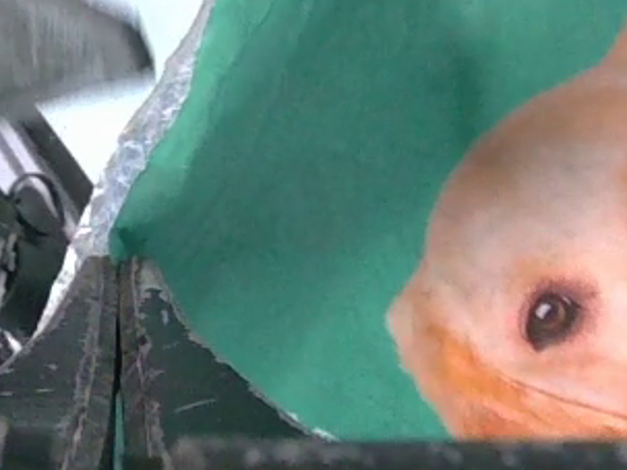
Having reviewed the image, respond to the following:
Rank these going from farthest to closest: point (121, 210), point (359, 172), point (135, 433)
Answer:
point (359, 172) > point (121, 210) > point (135, 433)

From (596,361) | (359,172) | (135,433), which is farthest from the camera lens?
(596,361)

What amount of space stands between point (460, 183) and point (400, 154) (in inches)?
0.59

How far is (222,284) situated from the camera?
0.518ft

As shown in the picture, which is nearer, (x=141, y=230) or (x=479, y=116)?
(x=141, y=230)

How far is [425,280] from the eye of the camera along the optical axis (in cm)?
18.2

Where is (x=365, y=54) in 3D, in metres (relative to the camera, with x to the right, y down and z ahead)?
(0.009, -0.032, 0.162)

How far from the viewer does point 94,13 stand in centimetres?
15.3

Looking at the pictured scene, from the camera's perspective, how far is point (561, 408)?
189 millimetres

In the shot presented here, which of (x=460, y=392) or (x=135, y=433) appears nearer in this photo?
(x=135, y=433)

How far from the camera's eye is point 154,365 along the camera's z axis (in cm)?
9.6

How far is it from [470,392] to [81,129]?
537mm

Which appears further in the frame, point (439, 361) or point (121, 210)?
point (439, 361)

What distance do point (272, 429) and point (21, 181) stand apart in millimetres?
629

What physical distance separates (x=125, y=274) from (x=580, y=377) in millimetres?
100

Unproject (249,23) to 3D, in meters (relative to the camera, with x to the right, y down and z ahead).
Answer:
(-0.011, -0.035, 0.147)

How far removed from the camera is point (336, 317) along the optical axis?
6.83 inches

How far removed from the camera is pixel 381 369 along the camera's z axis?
0.589 feet

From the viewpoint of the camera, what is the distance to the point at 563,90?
0.181 meters

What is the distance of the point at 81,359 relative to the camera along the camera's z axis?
3.74 inches

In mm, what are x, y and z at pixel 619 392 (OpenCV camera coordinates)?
(58, 30, 192)
